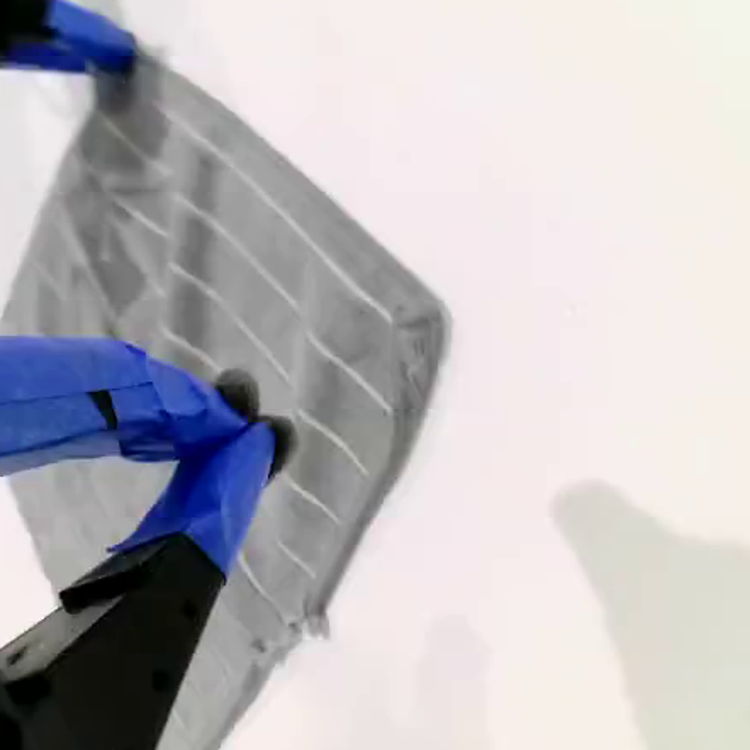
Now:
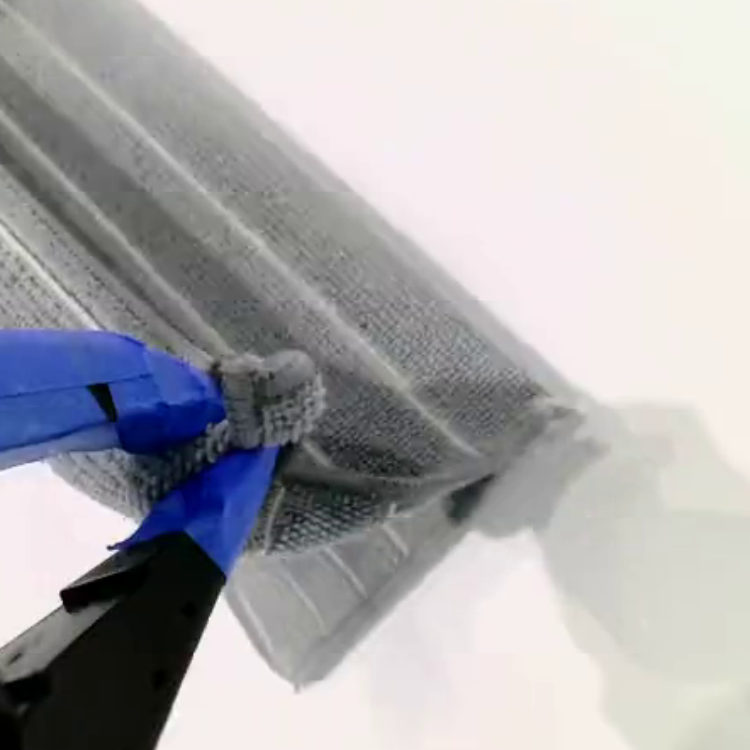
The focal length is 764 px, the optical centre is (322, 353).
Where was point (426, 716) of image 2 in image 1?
[323, 726]
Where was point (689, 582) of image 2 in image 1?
[528, 670]
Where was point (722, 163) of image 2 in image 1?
[614, 352]
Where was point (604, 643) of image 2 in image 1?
[460, 702]
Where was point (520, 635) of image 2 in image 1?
[403, 678]
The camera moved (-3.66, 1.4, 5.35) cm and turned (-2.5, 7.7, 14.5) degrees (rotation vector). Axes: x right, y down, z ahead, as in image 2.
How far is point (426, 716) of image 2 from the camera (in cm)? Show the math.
Match in image 1: (323, 726)
Lens distortion: small
Corrected for the turn = (323, 726) rotated by (2.5, -7.7, -14.5) degrees = (310, 687)
Disparity in x = 310 - 426 = -116 px
Pixels from centre = 310 - 322 = -12 px
Depth = (focal length * move right - pixels from centre * move ahead) / disparity = (764 * (-3.66) - (-12) * 5.35) / (-116) = (-2796.24 - (-64.2)) / (-116) = -2732.04 / (-116) = 23.6 cm
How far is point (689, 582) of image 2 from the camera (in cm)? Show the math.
Match in image 1: (528, 670)
Lens distortion: small
Corrected for the turn = (528, 670) rotated by (2.5, -7.7, -14.5) degrees = (484, 577)
Disparity in x = 484 - 689 = -205 px
Pixels from centre = 484 - 322 = 162 px
Depth = (focal length * move right - pixels from centre * move ahead) / disparity = (764 * (-3.66) - 162 * 5.35) / (-205) = (-2796.24 - 866.7) / (-205) = -3662.94 / (-205) = 17.9 cm
